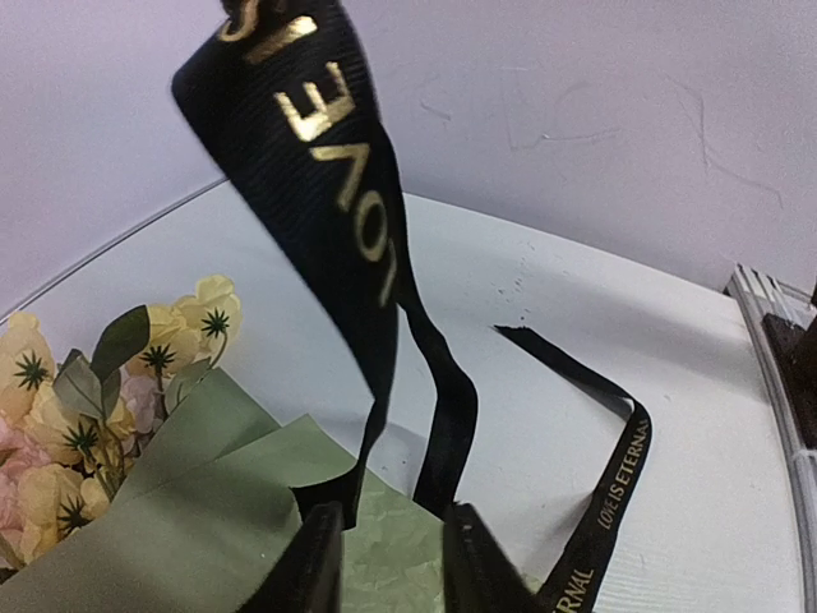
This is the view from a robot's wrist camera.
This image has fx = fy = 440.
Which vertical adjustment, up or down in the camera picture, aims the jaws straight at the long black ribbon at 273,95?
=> up
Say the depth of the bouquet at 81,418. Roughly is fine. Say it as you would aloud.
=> eighteen centimetres
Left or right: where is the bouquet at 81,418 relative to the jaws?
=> left
